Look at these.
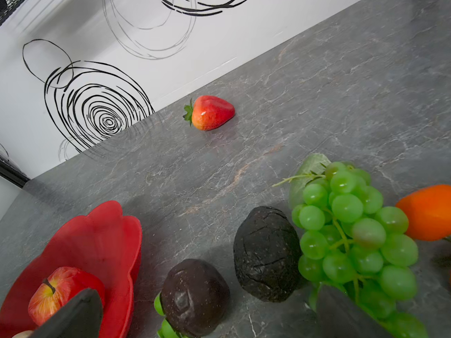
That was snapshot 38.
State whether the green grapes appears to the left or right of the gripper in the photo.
right
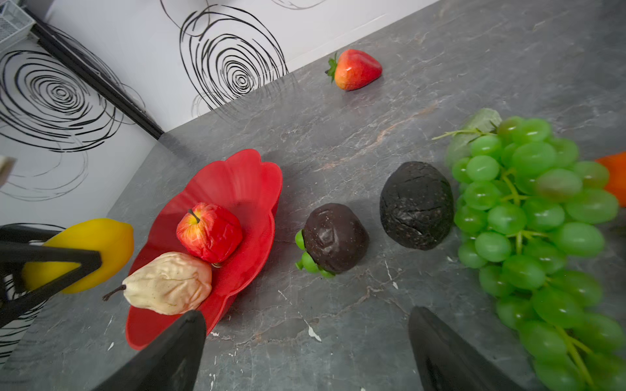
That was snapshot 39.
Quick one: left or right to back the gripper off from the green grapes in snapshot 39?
left
